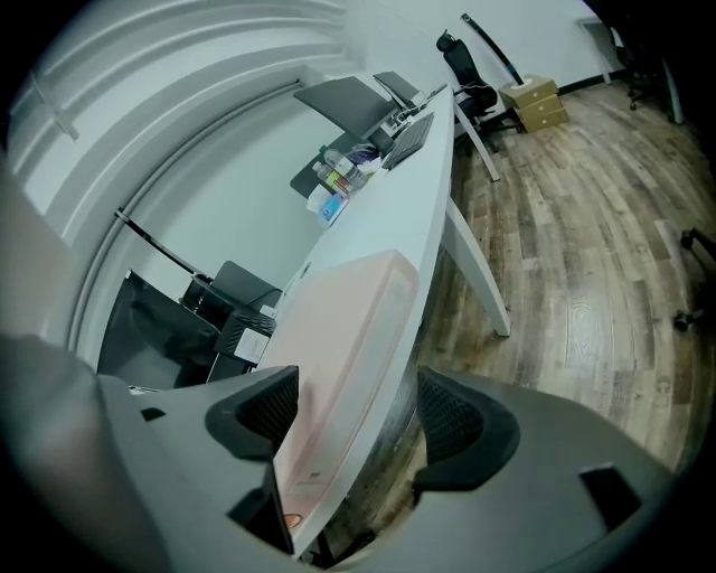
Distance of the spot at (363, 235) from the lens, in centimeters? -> 30.2
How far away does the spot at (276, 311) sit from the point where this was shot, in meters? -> 0.570
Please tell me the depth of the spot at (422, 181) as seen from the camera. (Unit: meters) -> 0.231
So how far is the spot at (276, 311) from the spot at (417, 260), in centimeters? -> 55.5
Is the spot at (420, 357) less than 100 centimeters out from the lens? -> Yep.
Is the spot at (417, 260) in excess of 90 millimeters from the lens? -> Yep.
